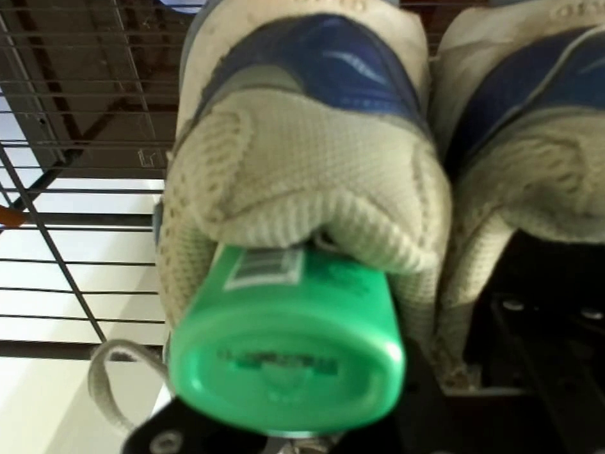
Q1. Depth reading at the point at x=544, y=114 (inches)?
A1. It's about 4.0 in away.

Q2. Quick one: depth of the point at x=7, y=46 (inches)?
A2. 22.1 in.

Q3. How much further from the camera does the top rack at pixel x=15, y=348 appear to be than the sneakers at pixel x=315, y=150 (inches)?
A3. Something like 12.1 in.

